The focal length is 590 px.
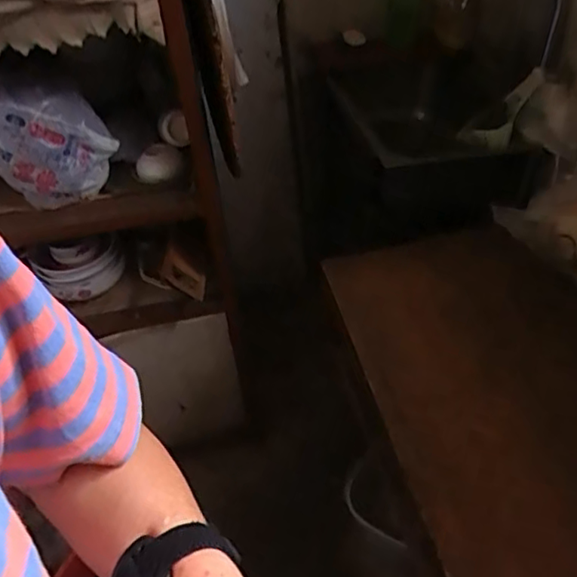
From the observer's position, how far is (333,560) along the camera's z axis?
129.9 centimetres

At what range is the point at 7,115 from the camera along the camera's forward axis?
0.90 metres

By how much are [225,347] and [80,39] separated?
2.380 ft

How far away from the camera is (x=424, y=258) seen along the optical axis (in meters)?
1.07

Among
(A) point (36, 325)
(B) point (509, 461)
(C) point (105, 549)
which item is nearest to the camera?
(A) point (36, 325)

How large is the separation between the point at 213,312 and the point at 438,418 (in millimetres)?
546

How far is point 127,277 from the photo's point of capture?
1.23 m

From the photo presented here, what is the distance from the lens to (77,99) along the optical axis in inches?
37.30

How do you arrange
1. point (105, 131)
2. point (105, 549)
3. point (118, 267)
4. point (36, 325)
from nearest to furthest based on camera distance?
1. point (36, 325)
2. point (105, 549)
3. point (105, 131)
4. point (118, 267)

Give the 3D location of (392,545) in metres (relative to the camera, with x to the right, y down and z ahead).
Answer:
(0.209, 0.515, 1.188)

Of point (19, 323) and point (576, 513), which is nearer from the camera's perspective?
point (19, 323)

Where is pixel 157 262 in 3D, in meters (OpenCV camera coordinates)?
(-0.268, -0.054, 1.211)

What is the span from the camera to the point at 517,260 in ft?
3.19

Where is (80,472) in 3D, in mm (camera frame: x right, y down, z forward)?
(-127, 112, 364)

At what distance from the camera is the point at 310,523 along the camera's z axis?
1.32 metres

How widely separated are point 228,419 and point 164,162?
708 mm

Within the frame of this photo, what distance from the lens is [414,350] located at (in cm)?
86.2

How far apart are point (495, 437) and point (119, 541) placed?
0.57 metres

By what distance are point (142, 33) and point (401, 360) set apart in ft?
1.89

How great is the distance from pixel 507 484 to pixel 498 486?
0.45 inches

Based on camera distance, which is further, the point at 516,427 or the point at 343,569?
the point at 343,569

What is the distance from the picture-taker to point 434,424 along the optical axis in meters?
0.79

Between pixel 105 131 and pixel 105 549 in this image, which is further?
pixel 105 131
